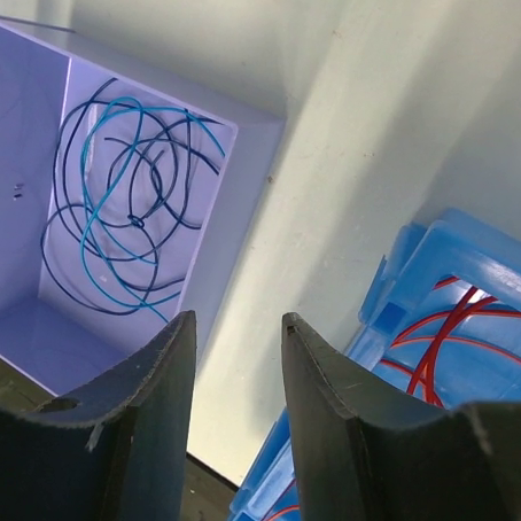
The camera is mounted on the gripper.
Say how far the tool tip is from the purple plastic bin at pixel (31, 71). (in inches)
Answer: 9.3 inches
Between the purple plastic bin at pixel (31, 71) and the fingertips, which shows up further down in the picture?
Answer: the fingertips
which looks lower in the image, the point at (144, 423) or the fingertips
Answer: the point at (144, 423)
